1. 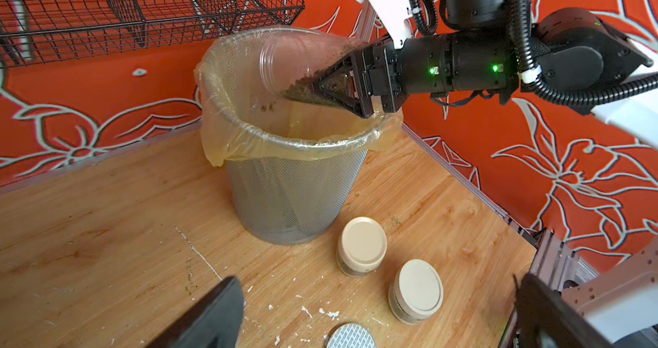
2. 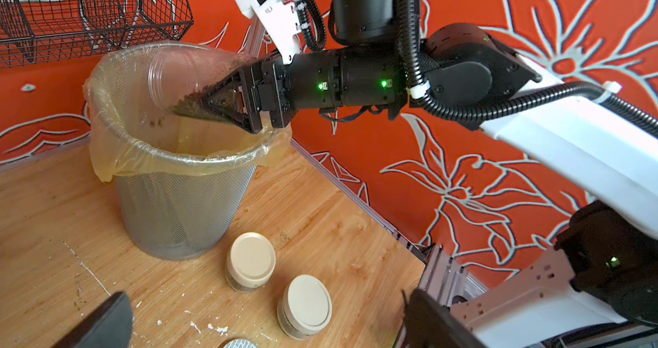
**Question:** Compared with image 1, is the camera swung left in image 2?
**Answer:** No.

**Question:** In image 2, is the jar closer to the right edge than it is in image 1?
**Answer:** No.

